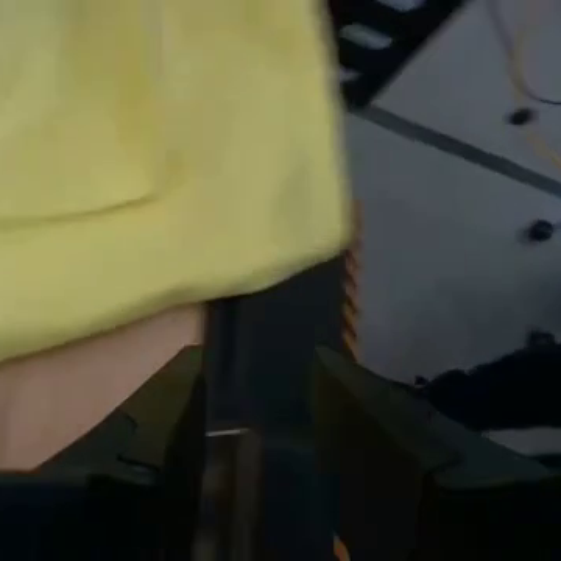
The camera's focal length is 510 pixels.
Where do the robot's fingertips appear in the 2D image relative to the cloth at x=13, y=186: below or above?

Below

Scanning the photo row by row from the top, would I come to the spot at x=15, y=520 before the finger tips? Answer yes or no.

No

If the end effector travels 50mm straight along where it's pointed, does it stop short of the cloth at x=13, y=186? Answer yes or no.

Yes

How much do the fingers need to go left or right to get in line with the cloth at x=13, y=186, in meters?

0.08m to the left

